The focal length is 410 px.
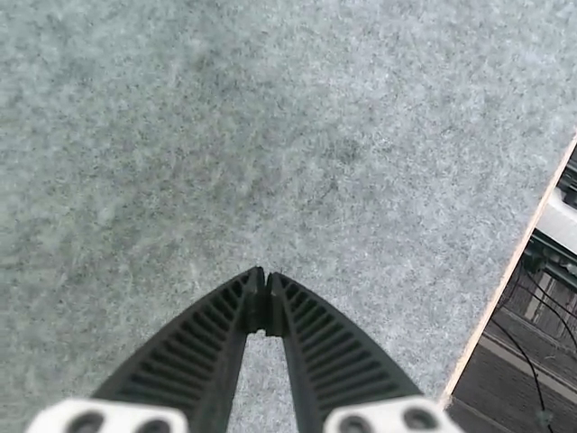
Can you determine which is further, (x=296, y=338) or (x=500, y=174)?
(x=500, y=174)

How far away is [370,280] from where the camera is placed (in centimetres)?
19.8

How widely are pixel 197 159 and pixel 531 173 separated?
6.76 inches

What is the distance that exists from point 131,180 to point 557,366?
1.003 meters

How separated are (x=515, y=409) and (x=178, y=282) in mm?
927

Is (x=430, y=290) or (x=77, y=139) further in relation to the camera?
(x=430, y=290)

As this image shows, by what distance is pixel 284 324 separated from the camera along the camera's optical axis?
0.368 feet

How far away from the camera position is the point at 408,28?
0.211 metres

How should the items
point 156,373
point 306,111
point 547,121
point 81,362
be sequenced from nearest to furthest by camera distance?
point 156,373 < point 81,362 < point 306,111 < point 547,121

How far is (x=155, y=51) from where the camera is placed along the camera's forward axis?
190 millimetres

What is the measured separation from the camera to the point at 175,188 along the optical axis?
186mm

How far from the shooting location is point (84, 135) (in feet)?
0.597

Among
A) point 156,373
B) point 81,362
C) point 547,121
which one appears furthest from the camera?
point 547,121

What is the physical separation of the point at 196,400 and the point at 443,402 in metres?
0.158

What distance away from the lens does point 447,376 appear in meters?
0.199

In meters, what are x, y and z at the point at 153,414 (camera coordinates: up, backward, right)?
(-0.036, -0.073, -0.023)

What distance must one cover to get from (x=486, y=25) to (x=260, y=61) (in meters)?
0.123

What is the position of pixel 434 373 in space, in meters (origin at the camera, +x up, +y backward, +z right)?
(-0.078, -0.198, 0.072)

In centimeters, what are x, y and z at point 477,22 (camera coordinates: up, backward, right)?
(10.0, -21.7, 10.2)

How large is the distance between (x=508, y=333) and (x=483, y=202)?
78.6 centimetres

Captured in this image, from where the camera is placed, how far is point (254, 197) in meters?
0.192

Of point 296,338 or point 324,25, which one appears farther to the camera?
point 324,25

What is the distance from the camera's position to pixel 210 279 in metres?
0.186
